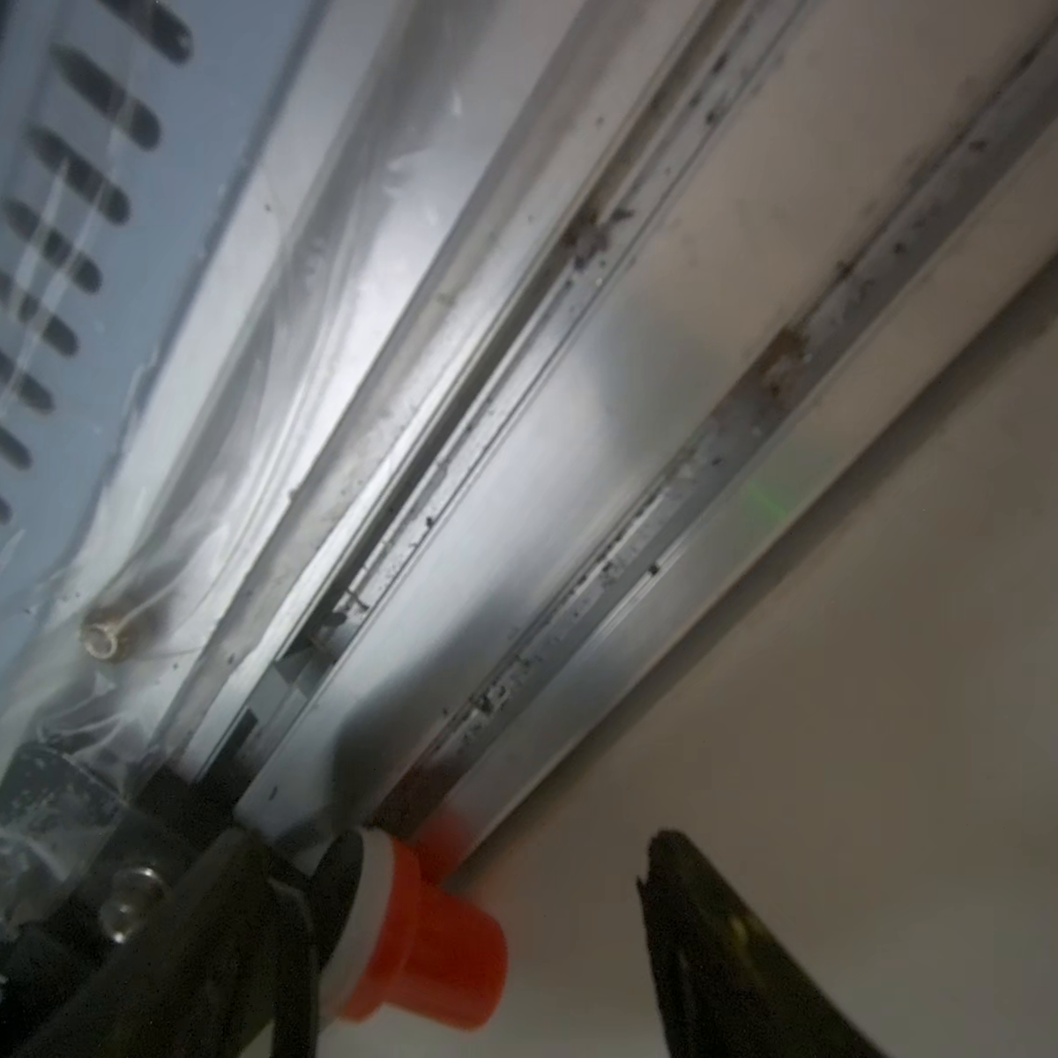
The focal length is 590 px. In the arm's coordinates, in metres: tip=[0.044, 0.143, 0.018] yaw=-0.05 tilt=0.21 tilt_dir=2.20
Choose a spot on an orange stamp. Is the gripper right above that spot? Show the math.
Orange stamp: pixel (428, 954)
Spot straight below the gripper: (466, 795)
Error right in the picture ~ -0.004 m
Error up in the picture ~ -0.015 m
Picture right, in the arm's axes = (cos(yaw), sin(yaw)) = (cos(-0.05), sin(-0.05)) = (0.999, -0.050)
Picture up, in the arm's axes = (-sin(yaw), cos(yaw)) = (0.050, 0.999)
Move = error right * picture right + error up * picture up = -0.004 * (0.999, -0.050) + (-0.015) * (0.050, 0.999) = (-0.005, -0.015) m
Target = tip + move = (0.044, 0.143) + (-0.005, -0.015) = (0.039, 0.128) m
Length of the move = sqrt((-0.005)**2 + (-0.015)**2) = 0.016 m
Lined up (within 0.02 m)? 0.016 < 0.02, so yes
